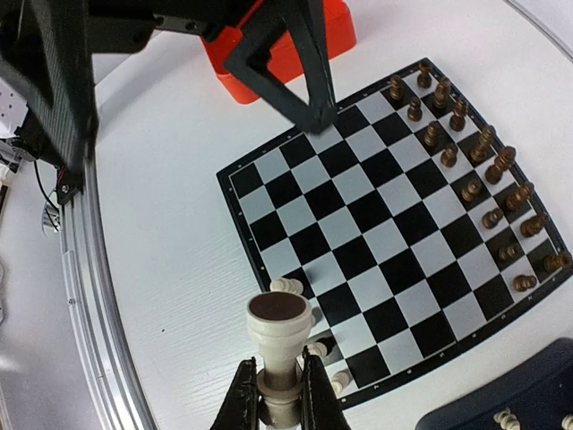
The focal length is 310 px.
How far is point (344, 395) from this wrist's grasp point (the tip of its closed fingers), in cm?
19.1

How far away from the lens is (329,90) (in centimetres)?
12.1

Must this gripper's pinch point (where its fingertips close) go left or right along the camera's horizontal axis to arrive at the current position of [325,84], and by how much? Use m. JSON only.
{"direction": "right", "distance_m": 0.020}

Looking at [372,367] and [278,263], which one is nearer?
[372,367]

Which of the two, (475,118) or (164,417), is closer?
(475,118)

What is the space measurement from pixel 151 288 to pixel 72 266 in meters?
0.172

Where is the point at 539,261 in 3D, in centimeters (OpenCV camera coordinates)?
(23.5, 4.2, 20.8)

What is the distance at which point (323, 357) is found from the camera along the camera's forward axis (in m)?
0.255

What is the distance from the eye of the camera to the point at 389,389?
0.748ft

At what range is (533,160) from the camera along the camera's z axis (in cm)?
24.3

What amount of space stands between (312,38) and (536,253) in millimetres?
263

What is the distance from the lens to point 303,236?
291mm

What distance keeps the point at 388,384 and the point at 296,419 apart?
193 mm

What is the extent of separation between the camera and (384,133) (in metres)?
0.291

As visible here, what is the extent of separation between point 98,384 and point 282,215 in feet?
1.147

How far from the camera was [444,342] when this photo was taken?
223 millimetres

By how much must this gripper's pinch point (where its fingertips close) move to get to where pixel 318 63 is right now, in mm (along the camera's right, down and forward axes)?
(17, -117, 27)

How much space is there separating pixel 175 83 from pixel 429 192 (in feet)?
1.314

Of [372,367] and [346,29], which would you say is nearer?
[372,367]

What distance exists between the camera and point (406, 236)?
0.259 m

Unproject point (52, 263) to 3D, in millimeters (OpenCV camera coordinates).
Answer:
(-397, 85, 433)

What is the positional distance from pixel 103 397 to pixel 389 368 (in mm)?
371

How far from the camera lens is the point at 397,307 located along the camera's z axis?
0.246 metres

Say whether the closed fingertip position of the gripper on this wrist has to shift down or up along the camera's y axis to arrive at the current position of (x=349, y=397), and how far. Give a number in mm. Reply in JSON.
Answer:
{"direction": "down", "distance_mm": 110}

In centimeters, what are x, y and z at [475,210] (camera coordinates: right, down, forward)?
(17.8, -0.4, 24.2)

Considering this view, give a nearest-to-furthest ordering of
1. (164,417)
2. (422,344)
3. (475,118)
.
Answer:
(422,344), (475,118), (164,417)

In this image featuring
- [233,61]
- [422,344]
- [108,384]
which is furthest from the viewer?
[108,384]
